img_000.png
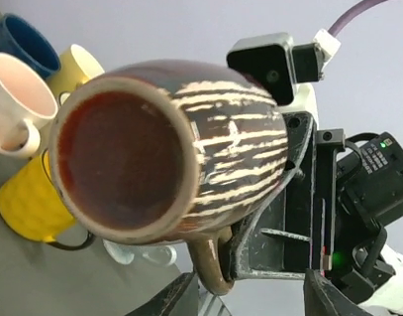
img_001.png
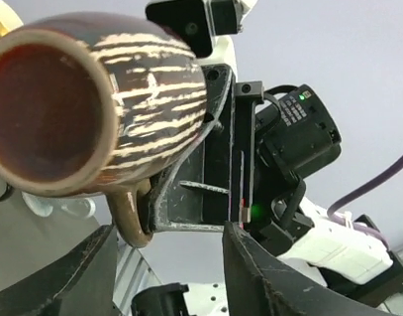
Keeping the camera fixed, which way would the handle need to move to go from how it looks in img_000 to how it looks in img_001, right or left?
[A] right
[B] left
B
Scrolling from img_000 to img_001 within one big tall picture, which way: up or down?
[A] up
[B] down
B
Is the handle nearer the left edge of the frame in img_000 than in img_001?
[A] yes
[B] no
B
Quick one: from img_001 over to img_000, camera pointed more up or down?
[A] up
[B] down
A
